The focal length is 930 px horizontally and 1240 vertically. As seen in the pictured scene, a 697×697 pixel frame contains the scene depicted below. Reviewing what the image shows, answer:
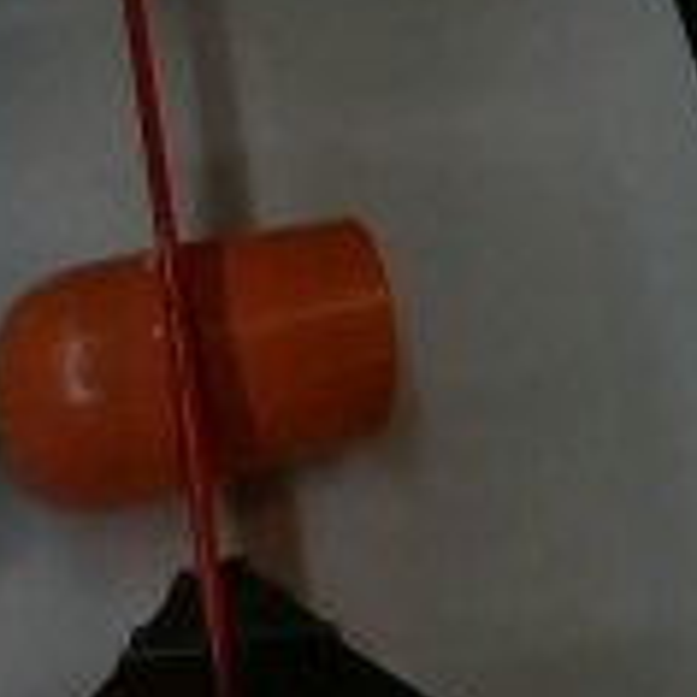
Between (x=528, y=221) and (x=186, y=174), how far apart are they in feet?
0.265

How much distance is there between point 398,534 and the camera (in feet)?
0.649

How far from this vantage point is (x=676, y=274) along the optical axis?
0.767 feet

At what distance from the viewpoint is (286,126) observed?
22.7 centimetres

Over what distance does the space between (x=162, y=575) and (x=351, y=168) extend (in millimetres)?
87

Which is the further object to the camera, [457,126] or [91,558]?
[457,126]

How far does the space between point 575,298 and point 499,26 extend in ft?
0.192

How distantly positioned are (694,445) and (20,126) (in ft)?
0.533

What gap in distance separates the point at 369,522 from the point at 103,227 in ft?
0.255

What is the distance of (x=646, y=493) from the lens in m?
0.213

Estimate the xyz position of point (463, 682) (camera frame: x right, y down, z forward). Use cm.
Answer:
(2.3, 5.1, 19.0)

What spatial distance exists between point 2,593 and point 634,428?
5.52 inches

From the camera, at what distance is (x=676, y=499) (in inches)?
8.41

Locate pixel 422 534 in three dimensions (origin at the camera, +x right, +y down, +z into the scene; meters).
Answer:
(0.015, 0.030, 0.199)

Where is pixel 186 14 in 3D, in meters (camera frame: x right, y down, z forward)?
(-0.040, -0.061, 0.232)

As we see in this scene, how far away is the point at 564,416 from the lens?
0.215m

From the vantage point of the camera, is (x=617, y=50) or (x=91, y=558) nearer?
(x=91, y=558)

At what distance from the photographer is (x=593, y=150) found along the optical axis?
0.792 feet

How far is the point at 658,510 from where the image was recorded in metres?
0.212

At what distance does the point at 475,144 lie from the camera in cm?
23.5
